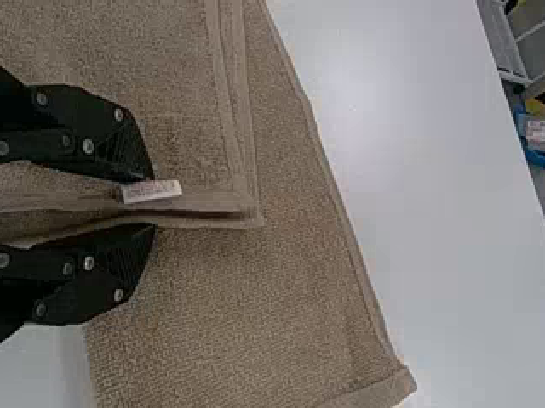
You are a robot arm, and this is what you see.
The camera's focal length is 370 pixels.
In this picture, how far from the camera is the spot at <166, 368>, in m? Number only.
0.189
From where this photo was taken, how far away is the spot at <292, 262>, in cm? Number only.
23.3
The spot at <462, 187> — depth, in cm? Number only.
32.2
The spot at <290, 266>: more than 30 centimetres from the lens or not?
No.
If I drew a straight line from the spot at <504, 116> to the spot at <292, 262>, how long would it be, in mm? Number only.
305
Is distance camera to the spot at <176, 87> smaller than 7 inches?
No.
